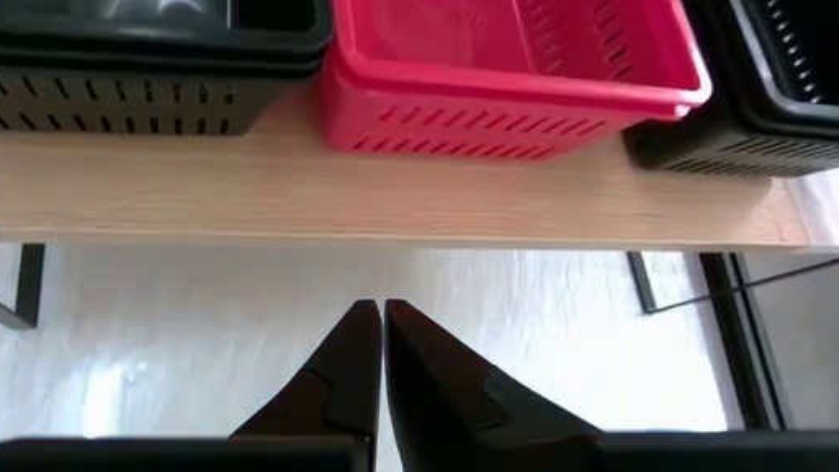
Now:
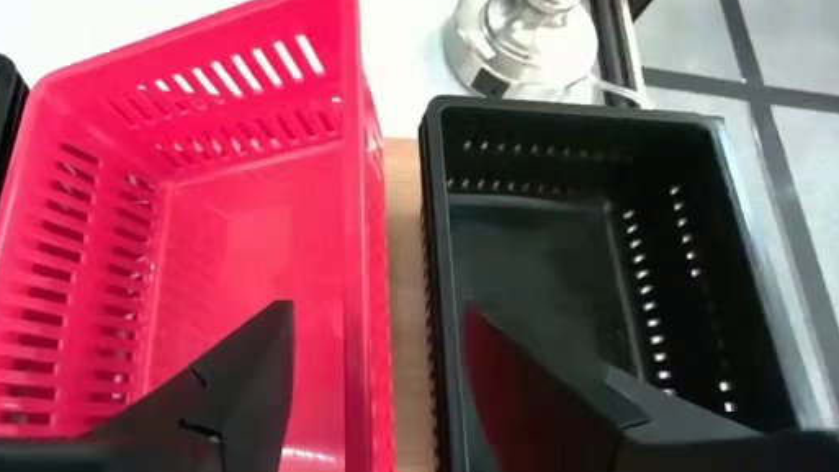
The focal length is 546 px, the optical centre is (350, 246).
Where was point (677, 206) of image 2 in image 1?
out of view
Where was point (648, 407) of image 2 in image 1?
on the gripper
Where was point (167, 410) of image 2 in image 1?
on the gripper
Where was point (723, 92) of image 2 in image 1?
hidden
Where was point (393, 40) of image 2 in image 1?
out of view
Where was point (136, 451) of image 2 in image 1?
on the gripper
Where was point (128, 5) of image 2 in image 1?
out of view
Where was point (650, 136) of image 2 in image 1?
out of view
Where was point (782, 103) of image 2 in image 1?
hidden
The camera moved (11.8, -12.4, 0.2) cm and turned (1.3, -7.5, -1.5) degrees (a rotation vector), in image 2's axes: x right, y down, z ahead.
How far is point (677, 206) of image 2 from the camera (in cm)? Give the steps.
In image 1: out of view, so can't triangulate
Depth by eye ≈ 22.1 cm
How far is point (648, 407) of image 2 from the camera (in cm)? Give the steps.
In image 1: it moves with the camera, so can't triangulate
Depth by eye ≈ 6.6 cm
